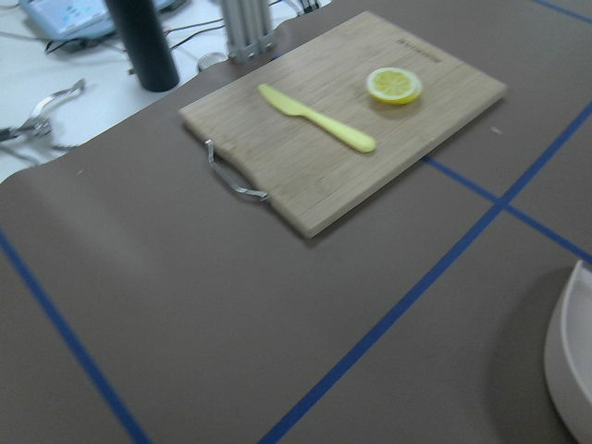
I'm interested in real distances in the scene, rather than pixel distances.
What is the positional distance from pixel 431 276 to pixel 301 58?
342 mm

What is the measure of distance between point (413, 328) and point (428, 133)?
0.228 metres

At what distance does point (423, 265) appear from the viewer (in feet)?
1.342

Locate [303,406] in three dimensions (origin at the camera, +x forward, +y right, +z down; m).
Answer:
(0.342, 0.006, 0.145)

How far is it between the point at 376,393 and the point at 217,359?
0.440 ft

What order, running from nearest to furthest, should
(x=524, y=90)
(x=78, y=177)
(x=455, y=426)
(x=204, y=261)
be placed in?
(x=455, y=426) → (x=204, y=261) → (x=78, y=177) → (x=524, y=90)

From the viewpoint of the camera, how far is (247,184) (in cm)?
46.9

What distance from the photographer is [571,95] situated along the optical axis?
1.756 ft

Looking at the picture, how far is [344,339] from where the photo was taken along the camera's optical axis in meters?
0.372

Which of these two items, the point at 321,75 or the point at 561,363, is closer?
the point at 561,363

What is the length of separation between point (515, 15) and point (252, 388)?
64.3cm

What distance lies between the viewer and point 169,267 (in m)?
0.418

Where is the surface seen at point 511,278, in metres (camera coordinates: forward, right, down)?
(0.398, 0.199, 0.050)

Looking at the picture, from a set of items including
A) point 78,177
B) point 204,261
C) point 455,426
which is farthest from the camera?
point 78,177

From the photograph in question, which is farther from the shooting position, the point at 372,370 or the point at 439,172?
the point at 439,172

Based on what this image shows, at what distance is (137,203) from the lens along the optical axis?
0.464m

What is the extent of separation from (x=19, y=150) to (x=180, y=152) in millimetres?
324

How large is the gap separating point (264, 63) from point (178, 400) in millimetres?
434

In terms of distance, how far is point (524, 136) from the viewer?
19.66 inches

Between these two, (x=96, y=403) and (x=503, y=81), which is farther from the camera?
(x=503, y=81)

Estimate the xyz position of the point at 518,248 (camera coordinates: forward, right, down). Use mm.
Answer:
(416, 215, 23)

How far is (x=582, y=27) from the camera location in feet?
2.020

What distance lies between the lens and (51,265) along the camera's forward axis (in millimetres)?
424
